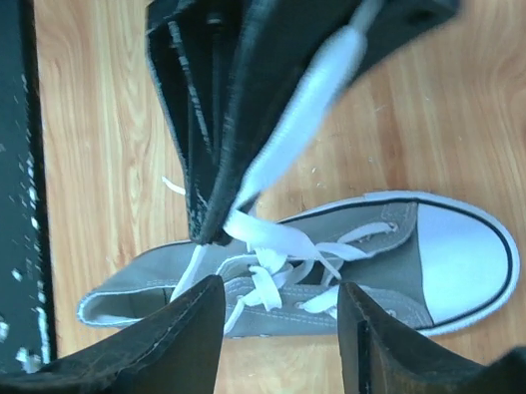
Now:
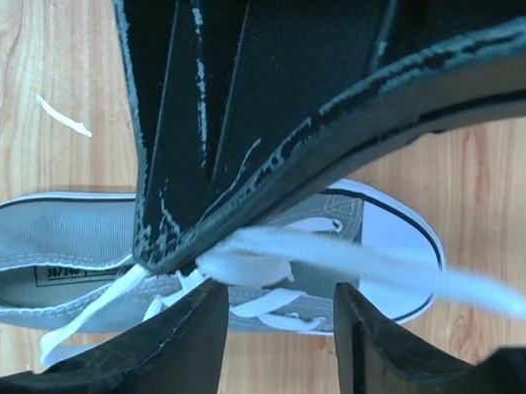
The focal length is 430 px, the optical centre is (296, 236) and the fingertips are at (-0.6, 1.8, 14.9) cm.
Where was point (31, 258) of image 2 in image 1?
[155, 283]
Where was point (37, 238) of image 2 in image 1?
[160, 270]
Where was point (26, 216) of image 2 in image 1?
[154, 257]
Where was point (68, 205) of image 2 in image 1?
[180, 246]
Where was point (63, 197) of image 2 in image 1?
[178, 242]
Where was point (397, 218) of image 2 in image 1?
[457, 214]
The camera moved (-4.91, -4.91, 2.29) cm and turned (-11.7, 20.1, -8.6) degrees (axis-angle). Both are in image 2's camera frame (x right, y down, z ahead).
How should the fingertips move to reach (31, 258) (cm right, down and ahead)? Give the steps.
Same point in image 1: (155, 283)
Lens distortion: small
Without the rotation = (155, 283) rotated by (11.7, -20.1, 8.6) degrees = (-44, 155)
Parallax in y = 155 − 258 = -103 px
Pixels from centre = 155 − 236 = -81 px
Depth = (focal length × move down − pixels from centre × move ahead) ÷ parallax = (430 × (-4.91) − (-81) × 2.29) ÷ (-103) = (-2111.3 − (-185.49)) ÷ (-103) = -1925.81 ÷ (-103) = 18.7 cm
Right of the camera = (x − centre x) × depth ÷ focal length = (31 − 296) × 18.7 ÷ 430 = -11.5 cm
Down from the camera = (y − centre y) × depth ÷ focal length = (258 − 236) × 18.7 ÷ 430 = 1.0 cm
Offset = (right, down, depth) − fingertips = (-11.5, 1.0, 18.7) − (-0.6, 1.8, 14.9) = (-10.9, -0.8, 3.8) cm
Would closing now pinch that exact spot? no
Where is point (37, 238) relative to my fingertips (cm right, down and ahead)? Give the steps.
Same point in image 1: (160, 270)
Lens distortion: small
Without the rotation = (160, 270) rotated by (11.7, -20.1, 8.6) degrees = (-36, 141)
Parallax in y = 141 − 238 = -97 px
Pixels from centre = 141 − 236 = -95 px
Depth = (focal length × move down − pixels from centre × move ahead) ÷ parallax = (430 × (-4.91) − (-95) × 2.29) ÷ (-97) = (-2111.3 − (-217.55)) ÷ (-97) = -1893.75 ÷ (-97) = 19.5 cm
Right of the camera ≈ -11.9 cm
Down from the camera ≈ 0.1 cm
Offset = (right, down, depth) − fingertips = (-11.9, 0.1, 19.5) − (-0.6, 1.8, 14.9) = (-11.3, -1.7, 4.6) cm
Would closing now pinch that exact spot? no
